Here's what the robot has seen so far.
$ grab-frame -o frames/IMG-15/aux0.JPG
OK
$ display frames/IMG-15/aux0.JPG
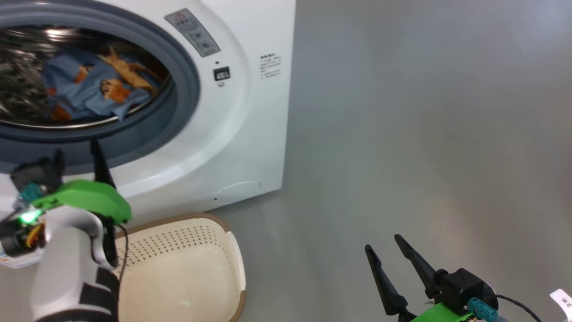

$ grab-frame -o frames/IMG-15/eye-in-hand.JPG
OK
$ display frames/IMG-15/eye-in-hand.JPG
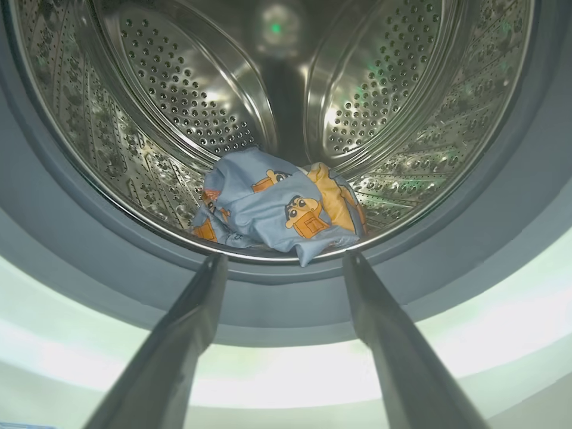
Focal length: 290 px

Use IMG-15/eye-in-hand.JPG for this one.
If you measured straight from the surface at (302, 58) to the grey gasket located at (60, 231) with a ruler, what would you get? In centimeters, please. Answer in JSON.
{"result_cm": 33.5}

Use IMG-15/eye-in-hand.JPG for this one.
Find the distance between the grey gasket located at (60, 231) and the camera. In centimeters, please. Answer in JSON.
{"result_cm": 15.9}

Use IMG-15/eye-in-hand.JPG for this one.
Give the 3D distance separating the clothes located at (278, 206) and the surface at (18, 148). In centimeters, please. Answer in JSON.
{"result_cm": 19.0}

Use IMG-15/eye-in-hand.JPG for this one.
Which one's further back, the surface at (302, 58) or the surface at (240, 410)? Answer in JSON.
{"result": "surface at (302, 58)"}

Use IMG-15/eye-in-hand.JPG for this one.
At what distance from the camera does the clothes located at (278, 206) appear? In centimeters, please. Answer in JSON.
{"result_cm": 28.2}

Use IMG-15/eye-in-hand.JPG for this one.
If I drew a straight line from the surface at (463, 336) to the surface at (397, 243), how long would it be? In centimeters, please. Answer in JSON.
{"result_cm": 8.4}

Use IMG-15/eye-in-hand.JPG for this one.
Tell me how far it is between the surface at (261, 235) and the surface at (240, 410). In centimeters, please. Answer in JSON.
{"result_cm": 15.1}

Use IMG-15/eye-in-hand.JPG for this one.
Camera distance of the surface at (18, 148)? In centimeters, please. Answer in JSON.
{"result_cm": 14.4}

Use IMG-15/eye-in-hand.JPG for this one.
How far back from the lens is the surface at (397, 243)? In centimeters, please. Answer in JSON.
{"result_cm": 24.2}

